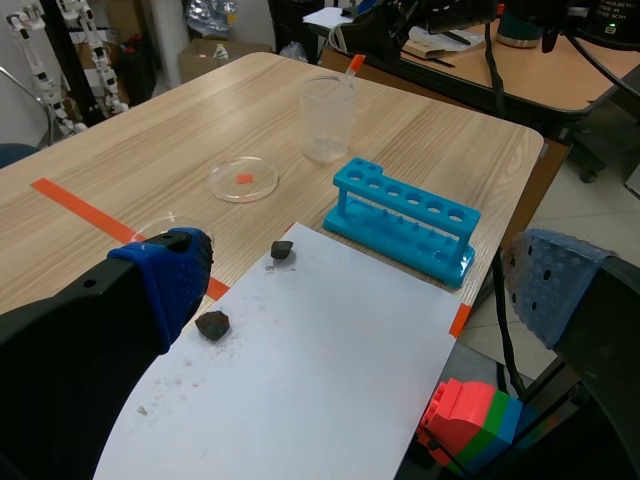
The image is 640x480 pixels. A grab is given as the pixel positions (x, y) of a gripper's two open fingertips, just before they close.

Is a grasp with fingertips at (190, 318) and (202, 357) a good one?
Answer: No

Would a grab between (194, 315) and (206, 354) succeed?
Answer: No

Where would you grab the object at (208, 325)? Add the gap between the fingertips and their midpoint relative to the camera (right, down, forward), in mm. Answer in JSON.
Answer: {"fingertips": [[189, 336], [238, 320]], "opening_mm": 45, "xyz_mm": [-99, 74, 357]}

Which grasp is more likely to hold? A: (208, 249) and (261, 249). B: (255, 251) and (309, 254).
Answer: B

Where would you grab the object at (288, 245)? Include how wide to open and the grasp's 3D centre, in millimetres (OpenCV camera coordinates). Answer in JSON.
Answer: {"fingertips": [[254, 258], [309, 250]], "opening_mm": 60, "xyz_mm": [-44, 8, 423]}

